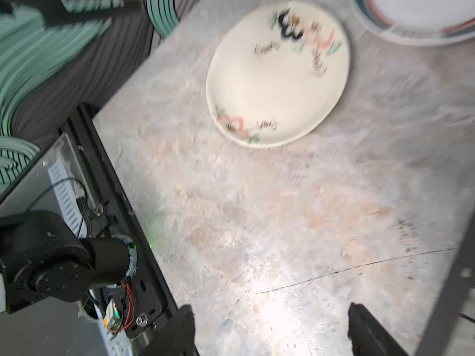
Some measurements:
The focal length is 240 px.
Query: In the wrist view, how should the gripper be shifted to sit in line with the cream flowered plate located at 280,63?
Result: Needs 1.6 cm to the right and 8.0 cm up to point at the cream flowered plate located at 280,63.
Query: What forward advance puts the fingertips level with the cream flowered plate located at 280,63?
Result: 31.2 cm or so.
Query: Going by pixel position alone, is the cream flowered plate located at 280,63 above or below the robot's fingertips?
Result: The cream flowered plate located at 280,63 appears above the robot's fingertips in the frame.
